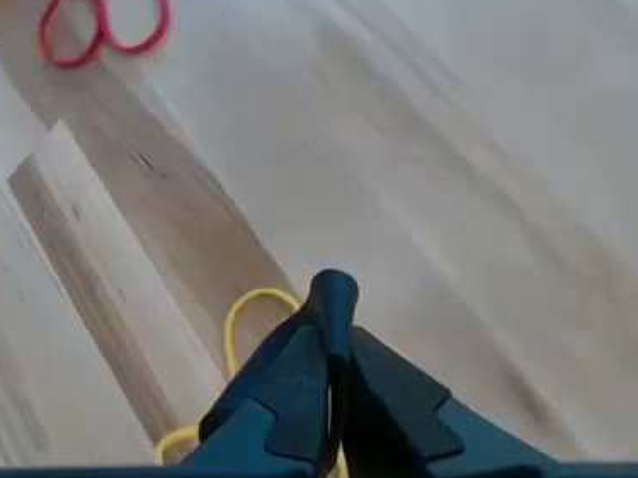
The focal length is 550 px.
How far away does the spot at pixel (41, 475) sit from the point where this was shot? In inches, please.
1.3 inches.
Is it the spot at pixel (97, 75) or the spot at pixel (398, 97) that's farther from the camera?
The spot at pixel (97, 75).
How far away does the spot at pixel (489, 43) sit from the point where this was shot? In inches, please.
7.2 inches.
